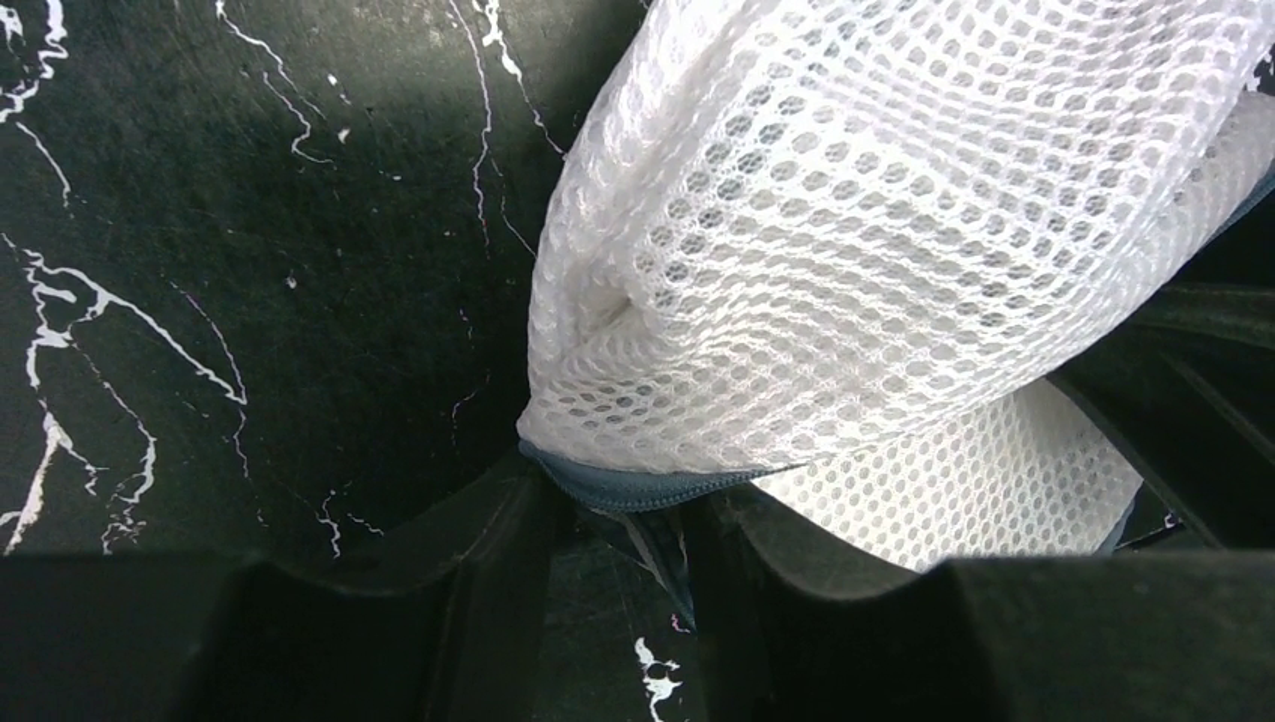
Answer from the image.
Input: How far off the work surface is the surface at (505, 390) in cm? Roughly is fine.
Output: 0 cm
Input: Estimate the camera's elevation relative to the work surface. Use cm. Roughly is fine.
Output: 13 cm
